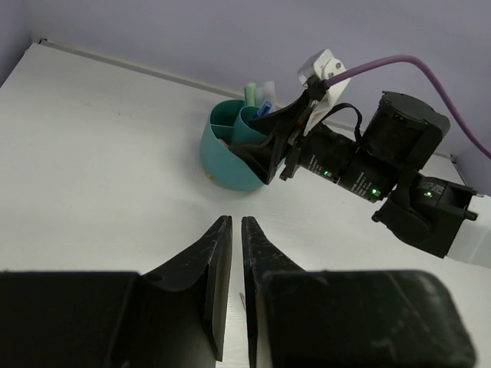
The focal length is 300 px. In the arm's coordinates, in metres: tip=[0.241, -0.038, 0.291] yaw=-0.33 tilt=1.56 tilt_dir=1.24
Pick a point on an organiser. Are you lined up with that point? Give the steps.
Organiser: pixel (230, 162)
Where the gripper would land if it went straight down: (162, 339)
Gap right in the image: about 0.054 m
Gap up in the image: about 0.241 m
Image right, in the arm's axes = (cos(yaw), sin(yaw)) = (cos(-0.33), sin(-0.33)) = (0.946, -0.324)
Image up, in the arm's axes = (-sin(yaw), cos(yaw)) = (0.324, 0.946)
Move = gap right * image right + gap up * image up = 0.054 * (0.946, -0.324) + 0.241 * (0.324, 0.946) = (0.129, 0.210) m
New position = tip + move = (0.241, -0.038) + (0.129, 0.210) = (0.370, 0.172) m
Distance to move = sqrt(0.129^2 + 0.210^2) = 0.246 m
Lined up (within 0.02 m)? 0.246 >= 0.02, so no
